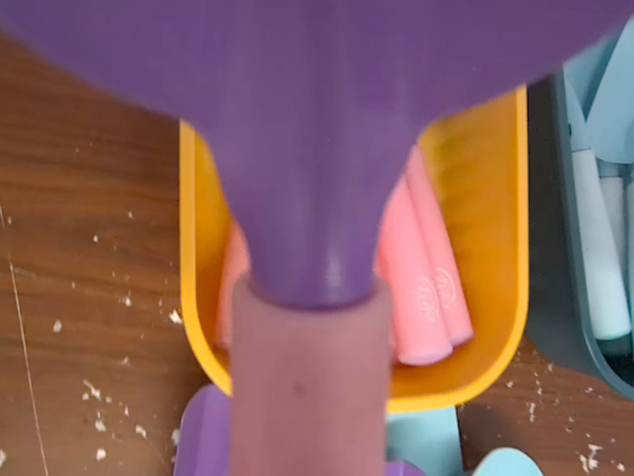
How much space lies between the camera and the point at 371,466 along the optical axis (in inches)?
2.50

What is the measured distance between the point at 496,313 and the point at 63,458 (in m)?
0.222

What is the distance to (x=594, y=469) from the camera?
0.369 meters

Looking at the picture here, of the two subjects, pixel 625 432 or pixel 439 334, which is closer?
pixel 439 334

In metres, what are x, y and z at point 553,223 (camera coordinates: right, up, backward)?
(0.123, 0.007, -0.291)

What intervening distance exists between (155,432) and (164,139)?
0.463 feet

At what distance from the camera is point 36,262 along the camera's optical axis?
0.258 metres

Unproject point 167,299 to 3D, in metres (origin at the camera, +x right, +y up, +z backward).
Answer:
(-0.078, -0.030, -0.279)

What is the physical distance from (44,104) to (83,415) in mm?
145

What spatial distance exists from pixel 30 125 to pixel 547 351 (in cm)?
31.4

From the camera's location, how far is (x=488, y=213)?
0.280 m

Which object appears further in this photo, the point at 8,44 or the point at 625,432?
the point at 625,432

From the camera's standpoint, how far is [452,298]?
0.903 feet

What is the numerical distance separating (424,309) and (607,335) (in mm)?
130

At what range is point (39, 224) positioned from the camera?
26.0 cm

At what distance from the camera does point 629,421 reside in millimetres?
379

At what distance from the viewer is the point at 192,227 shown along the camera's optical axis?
0.215 meters

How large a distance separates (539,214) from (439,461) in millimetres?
143

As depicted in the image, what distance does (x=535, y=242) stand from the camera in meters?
0.302

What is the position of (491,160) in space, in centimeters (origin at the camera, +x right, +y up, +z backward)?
(8.8, 3.7, -28.0)
